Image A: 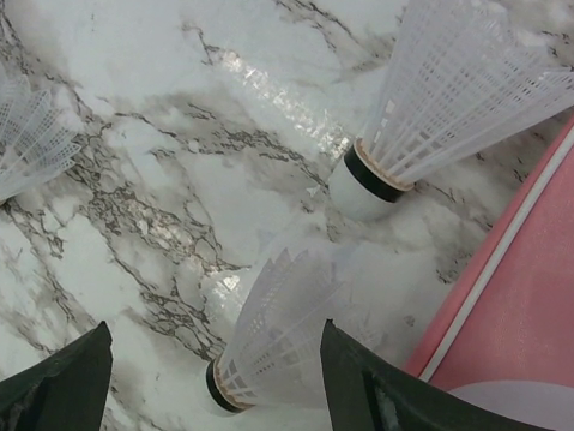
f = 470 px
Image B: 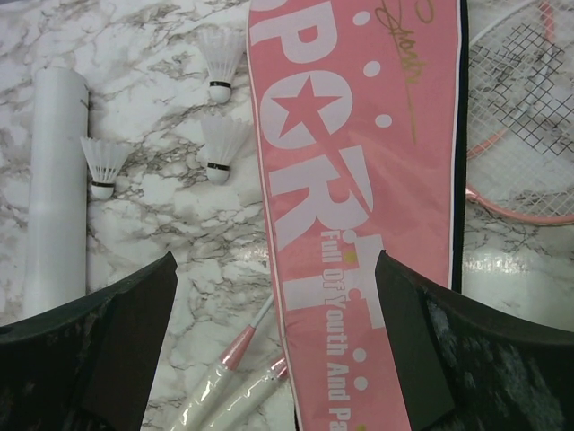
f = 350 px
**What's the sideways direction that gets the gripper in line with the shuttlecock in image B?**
left

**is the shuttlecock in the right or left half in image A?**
left

